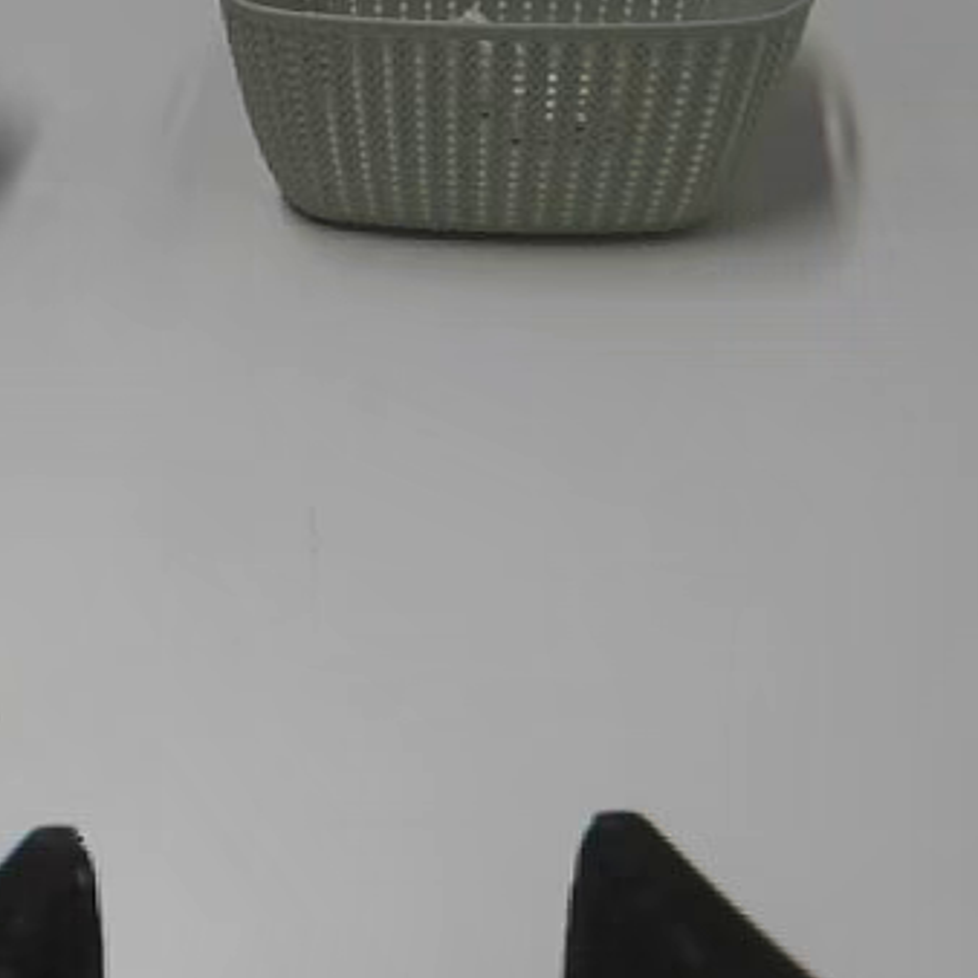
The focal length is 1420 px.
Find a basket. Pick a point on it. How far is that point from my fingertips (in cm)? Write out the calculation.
Where the fingertips would meet: at (339, 936), depth ~ 12.1 cm
Basket: at (441, 114), depth ~ 46.3 cm
Ahead = object depth - fingertip depth = 46.3 - 12.1 = 34.2 cm
Right of the fingertips ~ 3.0 cm
Down from the fingertips ~ -19.6 cm
Straight-line distance = sqrt(ahead**2 + right**2 + down**2) = sqrt(34.2**2 + 3.0**2 + (-19.6)**2) = 39.5 cm
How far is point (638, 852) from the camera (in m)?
0.111
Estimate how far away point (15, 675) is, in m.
0.398
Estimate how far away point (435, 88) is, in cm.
45.5
